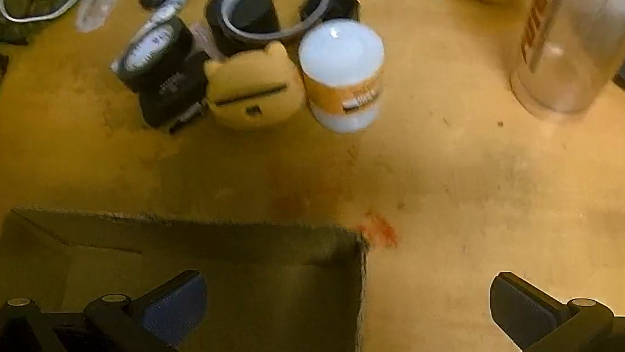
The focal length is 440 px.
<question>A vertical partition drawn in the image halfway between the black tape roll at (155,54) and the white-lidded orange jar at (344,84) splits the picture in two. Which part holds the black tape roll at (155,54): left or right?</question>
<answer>left</answer>
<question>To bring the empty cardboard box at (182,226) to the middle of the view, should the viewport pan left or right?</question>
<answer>left</answer>
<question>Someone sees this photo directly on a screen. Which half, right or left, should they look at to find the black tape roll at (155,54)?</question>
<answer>left</answer>
